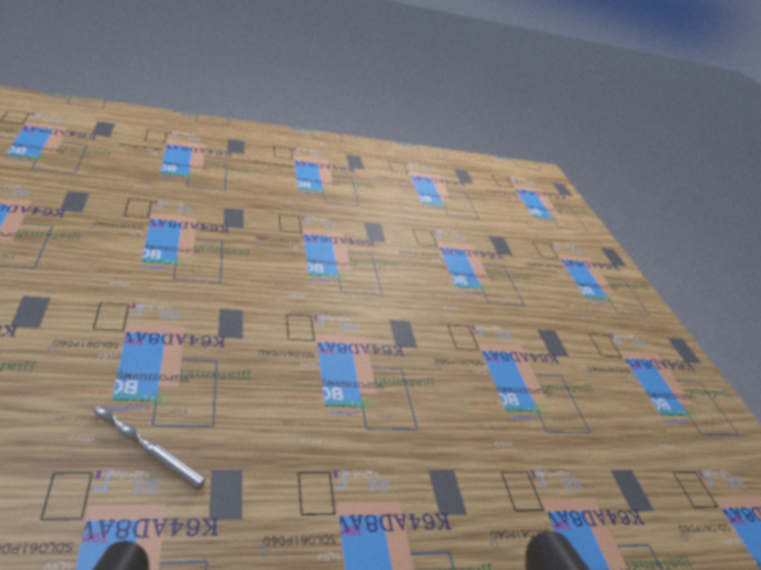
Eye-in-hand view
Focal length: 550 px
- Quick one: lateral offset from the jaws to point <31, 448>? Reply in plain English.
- My estimate is 218 millimetres left.
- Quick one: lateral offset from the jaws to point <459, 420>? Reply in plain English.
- My estimate is 115 millimetres right.
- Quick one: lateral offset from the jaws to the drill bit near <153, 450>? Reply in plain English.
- My estimate is 133 millimetres left.
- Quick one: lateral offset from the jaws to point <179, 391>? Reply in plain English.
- My estimate is 129 millimetres left.
